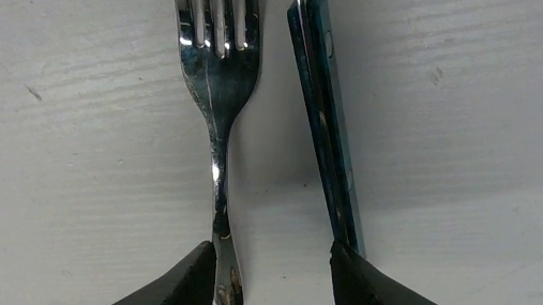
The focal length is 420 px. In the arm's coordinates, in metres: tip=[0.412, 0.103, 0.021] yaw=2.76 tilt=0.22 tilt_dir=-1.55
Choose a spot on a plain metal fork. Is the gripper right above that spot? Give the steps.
Plain metal fork: pixel (221, 63)
Spot straight below the gripper: (277, 216)
Error right in the image ≈ -0.015 m
Error up in the image ≈ 0.060 m
Image right, in the arm's axes = (cos(yaw), sin(yaw)) = (cos(2.76), sin(2.76)) = (-0.928, 0.372)
Image up, in the arm's axes = (-sin(yaw), cos(yaw)) = (-0.372, -0.928)
Move = error right × image right + error up × image up = -0.015 × (-0.928, 0.372) + 0.060 × (-0.372, -0.928) = (-0.008, -0.061) m
Goal = tip + move = (0.412, 0.103) + (-0.008, -0.061) = (0.404, 0.042) m
Distance to move = √((-0.008)² + (-0.061)²) = 0.062 m
Lined up (within 0.02 m)? 0.062 ≥ 0.02, so no
